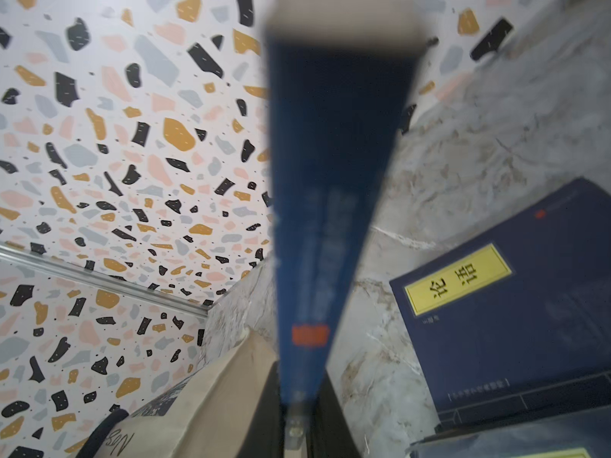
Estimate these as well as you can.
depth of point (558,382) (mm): 178
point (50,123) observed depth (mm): 468
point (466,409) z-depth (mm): 212
